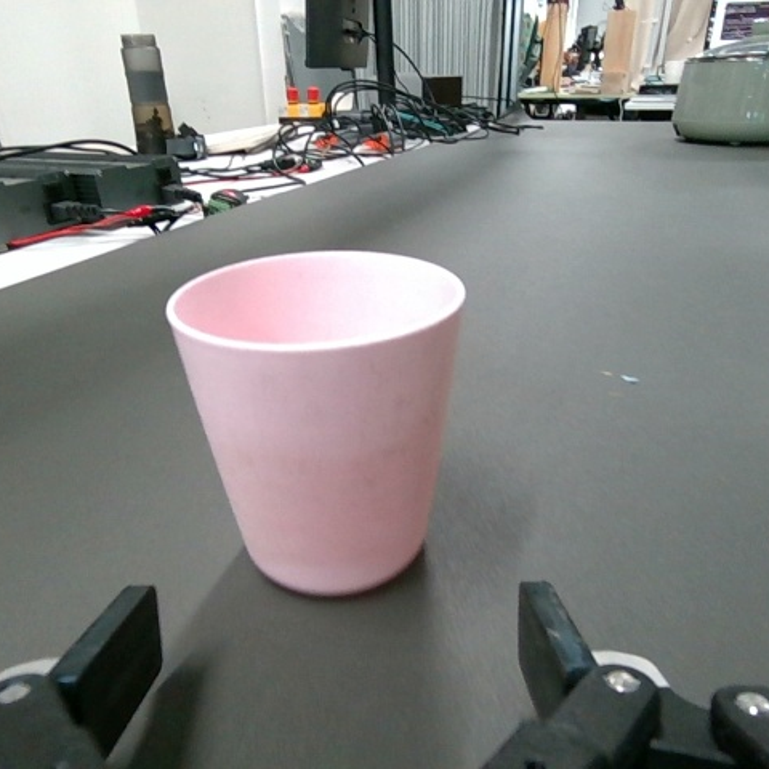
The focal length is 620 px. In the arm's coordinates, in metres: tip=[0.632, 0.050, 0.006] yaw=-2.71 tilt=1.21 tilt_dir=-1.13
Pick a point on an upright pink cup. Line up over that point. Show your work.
Upright pink cup: pixel (319, 418)
Going straight down, the gripper lands at: (342, 626)
Error right in the image ~ 0.000 m
Error up in the image ~ 0.000 m
Image right, in the arm's axes = (cos(yaw), sin(yaw)) = (cos(-2.71), sin(-2.71)) = (-0.908, -0.418)
Image up, in the arm's axes = (-sin(yaw), cos(yaw)) = (0.418, -0.908)
Move = error right * image right + error up * image up = 0.000 * (-0.908, -0.418) + 0.000 * (0.418, -0.908) = (0.000, 0.000) m
Goal = tip + move = (0.632, 0.050) + (0.000, 0.000) = (0.632, 0.050) m
Length of the move = sqrt(0.000**2 + 0.000**2) = 0.000 m
Already lined up (within 0.02 m)? 0.000 < 0.02, so yes
